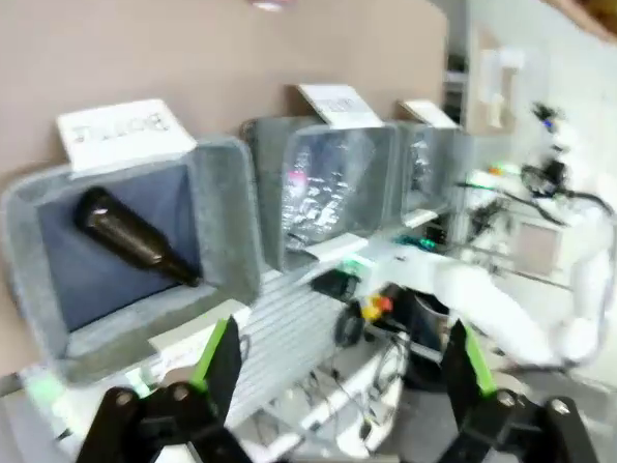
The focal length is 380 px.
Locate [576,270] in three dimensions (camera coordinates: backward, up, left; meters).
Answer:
(-0.763, -0.094, -0.663)

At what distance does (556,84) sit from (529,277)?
1.689m

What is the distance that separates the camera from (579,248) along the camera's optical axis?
2665 mm

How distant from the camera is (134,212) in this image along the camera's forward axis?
40.3 centimetres

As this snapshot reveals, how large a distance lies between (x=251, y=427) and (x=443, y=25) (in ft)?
4.167

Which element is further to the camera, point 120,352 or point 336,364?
point 336,364

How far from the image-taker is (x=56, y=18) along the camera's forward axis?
0.292 meters

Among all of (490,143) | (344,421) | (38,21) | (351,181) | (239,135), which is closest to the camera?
(38,21)

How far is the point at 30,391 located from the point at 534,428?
659 millimetres

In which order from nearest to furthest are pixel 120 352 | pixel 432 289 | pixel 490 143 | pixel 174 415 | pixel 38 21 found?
pixel 174 415 → pixel 38 21 → pixel 120 352 → pixel 432 289 → pixel 490 143

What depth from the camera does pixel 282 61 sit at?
21.67 inches

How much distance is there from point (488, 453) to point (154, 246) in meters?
0.417

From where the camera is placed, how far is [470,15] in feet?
9.377

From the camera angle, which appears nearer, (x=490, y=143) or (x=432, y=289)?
(x=432, y=289)

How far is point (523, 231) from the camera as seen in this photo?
2.508 meters

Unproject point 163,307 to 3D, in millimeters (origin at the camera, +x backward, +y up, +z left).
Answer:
(-469, -100, 194)

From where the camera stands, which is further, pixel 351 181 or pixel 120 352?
pixel 351 181

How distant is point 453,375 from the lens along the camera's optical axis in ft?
0.414

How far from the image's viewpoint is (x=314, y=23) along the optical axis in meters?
0.574

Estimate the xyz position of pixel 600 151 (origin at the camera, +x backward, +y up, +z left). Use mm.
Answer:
(-2480, 704, -2503)

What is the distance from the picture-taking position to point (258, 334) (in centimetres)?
88.7

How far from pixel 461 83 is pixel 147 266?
192.7 cm

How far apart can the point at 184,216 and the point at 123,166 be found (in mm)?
159
